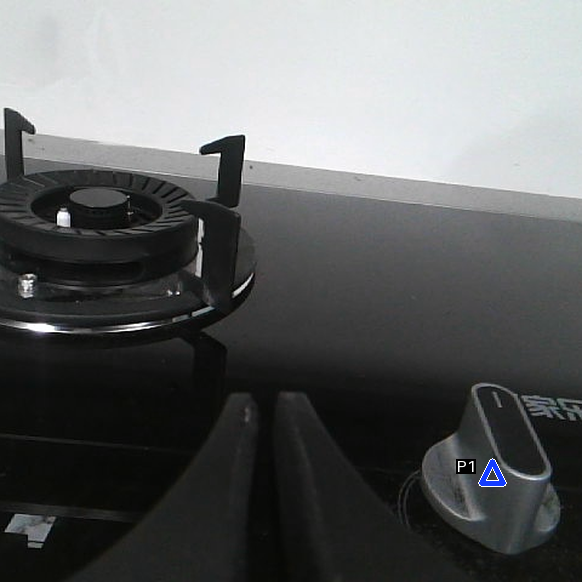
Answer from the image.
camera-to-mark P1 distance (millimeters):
180
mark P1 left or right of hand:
right
